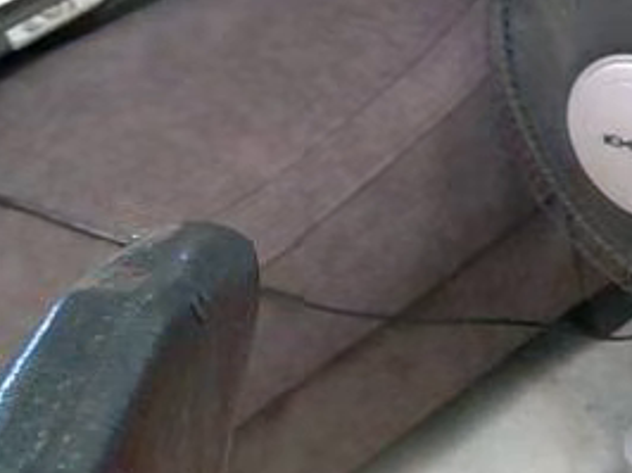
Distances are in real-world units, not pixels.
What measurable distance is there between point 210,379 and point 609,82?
0.451 metres

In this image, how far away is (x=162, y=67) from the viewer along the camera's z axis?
702mm

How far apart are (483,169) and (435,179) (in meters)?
0.042

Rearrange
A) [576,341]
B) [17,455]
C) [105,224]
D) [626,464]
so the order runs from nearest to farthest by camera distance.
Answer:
1. [17,455]
2. [105,224]
3. [626,464]
4. [576,341]

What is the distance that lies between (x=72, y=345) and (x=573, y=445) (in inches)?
33.36

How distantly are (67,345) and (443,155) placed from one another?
62.3cm

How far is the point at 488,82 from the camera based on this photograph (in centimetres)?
68.6

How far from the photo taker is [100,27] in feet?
2.566

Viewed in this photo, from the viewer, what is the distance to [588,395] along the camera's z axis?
0.900m

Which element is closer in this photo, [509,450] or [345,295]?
[345,295]

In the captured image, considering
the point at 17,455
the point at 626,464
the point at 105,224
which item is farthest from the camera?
the point at 626,464

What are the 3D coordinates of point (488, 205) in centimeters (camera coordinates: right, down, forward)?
(13.1, -2.4, 72.4)

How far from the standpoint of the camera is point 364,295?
27.41 inches

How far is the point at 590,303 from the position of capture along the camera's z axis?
2.992ft

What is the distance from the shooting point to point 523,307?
82.5 cm

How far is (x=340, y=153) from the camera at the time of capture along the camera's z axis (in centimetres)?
65.6

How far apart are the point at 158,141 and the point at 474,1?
248 millimetres

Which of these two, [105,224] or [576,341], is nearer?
[105,224]

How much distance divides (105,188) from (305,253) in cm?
13.4

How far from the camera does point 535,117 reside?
1.920 ft

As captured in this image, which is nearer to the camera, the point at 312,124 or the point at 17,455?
the point at 17,455

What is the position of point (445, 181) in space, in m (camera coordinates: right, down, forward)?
(0.094, -0.040, 0.692)

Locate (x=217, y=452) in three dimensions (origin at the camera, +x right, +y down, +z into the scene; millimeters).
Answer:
(-9, 21, 96)
